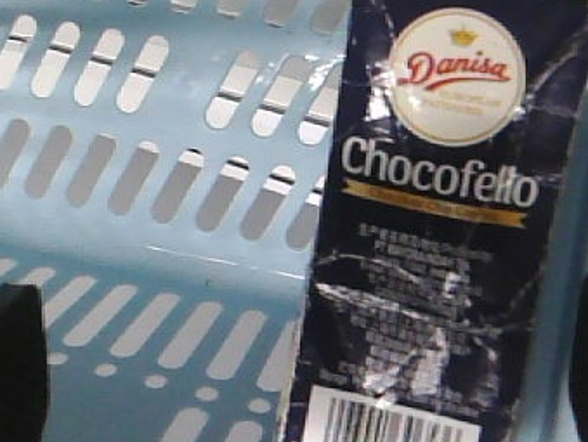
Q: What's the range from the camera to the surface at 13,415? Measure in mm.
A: 115 millimetres.
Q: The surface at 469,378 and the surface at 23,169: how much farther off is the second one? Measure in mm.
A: 196 millimetres.
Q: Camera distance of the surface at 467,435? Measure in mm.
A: 155 millimetres.
